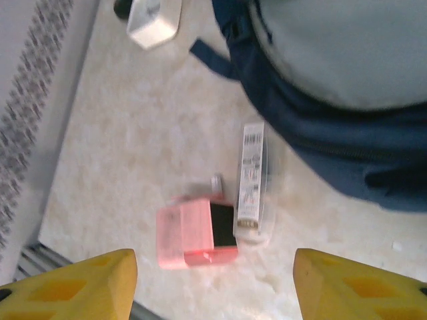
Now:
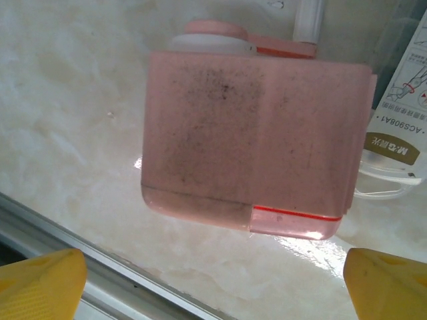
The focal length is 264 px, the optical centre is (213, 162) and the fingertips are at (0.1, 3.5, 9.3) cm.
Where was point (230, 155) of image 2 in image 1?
[175, 236]
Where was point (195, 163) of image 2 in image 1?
[168, 242]
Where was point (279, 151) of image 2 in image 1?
[187, 231]
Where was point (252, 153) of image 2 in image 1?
[181, 234]
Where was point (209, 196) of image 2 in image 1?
[172, 251]
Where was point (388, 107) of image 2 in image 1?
[242, 207]
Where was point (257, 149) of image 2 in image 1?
[182, 232]
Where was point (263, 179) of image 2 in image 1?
[184, 241]
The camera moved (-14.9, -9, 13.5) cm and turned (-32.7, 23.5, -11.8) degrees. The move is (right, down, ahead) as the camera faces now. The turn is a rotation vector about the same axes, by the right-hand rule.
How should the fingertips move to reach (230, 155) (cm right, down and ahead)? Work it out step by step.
In image 1: (175, 236)
Lens distortion: small
With the camera's turn undone = (175, 236) rotated by (32.7, -23.5, 11.8) degrees = (45, 54)
Parallax in x = 45 - 230 = -185 px
Pixels from centre = 45 - 213 = -168 px
Depth = (focal length · move right - pixels from centre · move ahead) / parallax = (264 · (-14.9) - (-168) · 13.5) / (-185) = (-3933.6 - (-2268)) / (-185) = -1665.6 / (-185) = 9.0 cm
Right of the camera = (x - centre x) · depth / focal length = (230 - 213) · 9.0 / 264 = 0.6 cm
Down from the camera = (y - centre y) · depth / focal length = (155 - 162) · 9.0 / 264 = -0.2 cm
Offset = (right, down, depth) - fingertips = (0.6, -0.2, 9.0) - (0.1, 3.5, 9.3) = (0.5, -3.7, -0.3) cm
Is that point where the fingertips would close? no
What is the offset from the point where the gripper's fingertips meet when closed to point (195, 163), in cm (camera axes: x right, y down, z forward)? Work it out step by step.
In image 1: (168, 242)
Lens distortion: small
With the camera's turn undone = (168, 242) rotated by (32.7, -23.5, 11.8) degrees = (35, 59)
Parallax in x = 35 - 195 = -160 px
Pixels from centre = 35 - 213 = -178 px
Depth = (focal length · move right - pixels from centre · move ahead) / parallax = (264 · (-14.9) - (-178) · 13.5) / (-160) = (-3933.6 - (-2403)) / (-160) = -1530.6 / (-160) = 9.6 cm
Right of the camera = (x - centre x) · depth / focal length = (195 - 213) · 9.6 / 264 = -0.7 cm
Down from the camera = (y - centre y) · depth / focal length = (163 - 162) · 9.6 / 264 = 0.0 cm
Offset = (right, down, depth) - fingertips = (-0.7, 0.0, 9.6) - (0.1, 3.5, 9.3) = (-0.8, -3.5, 0.3) cm
Is that point where the fingertips would close? no
